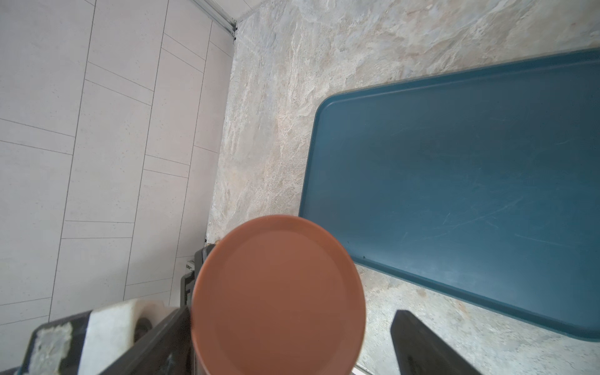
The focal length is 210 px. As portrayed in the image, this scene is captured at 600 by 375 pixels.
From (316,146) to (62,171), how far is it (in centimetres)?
54.6

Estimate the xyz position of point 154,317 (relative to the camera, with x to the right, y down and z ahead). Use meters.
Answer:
(-0.078, 0.063, 0.120)

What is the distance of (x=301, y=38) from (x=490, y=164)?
1.415 feet

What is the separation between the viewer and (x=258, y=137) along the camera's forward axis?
1.768ft

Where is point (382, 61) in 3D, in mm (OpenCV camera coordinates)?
(156, -218, 357)

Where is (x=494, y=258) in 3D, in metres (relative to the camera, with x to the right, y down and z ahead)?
(0.243, 0.066, 0.250)

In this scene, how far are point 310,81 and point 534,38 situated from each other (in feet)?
1.054

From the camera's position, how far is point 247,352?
90 mm

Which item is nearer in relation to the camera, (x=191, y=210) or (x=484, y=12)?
(x=484, y=12)

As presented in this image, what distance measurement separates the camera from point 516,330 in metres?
0.237

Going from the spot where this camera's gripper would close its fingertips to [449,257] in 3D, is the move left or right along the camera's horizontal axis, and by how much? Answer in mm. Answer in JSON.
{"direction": "right", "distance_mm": 209}

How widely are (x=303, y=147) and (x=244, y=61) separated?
35.3 cm

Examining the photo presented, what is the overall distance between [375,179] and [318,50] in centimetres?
29.3

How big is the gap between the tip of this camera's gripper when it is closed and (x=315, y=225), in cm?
4.2

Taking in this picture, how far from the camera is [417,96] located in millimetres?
317

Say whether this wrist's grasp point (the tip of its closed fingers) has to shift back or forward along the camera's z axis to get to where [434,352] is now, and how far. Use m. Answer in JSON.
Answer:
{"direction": "back", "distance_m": 0.027}

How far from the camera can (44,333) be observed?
97 mm

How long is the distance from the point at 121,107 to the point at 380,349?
2.365ft

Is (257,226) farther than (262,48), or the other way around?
(262,48)

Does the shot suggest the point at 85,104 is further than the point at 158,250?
No

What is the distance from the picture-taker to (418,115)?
31.4 centimetres

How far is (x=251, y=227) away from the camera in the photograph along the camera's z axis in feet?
0.345

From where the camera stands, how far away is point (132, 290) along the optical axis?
1.892ft

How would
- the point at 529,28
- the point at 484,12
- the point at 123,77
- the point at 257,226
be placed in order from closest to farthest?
the point at 257,226, the point at 529,28, the point at 484,12, the point at 123,77

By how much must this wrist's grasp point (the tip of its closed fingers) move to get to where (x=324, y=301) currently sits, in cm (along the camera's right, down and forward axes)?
(1.6, -0.5, 0.6)

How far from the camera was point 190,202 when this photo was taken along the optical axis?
664 mm

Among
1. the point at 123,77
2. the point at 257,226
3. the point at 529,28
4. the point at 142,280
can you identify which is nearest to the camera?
the point at 257,226
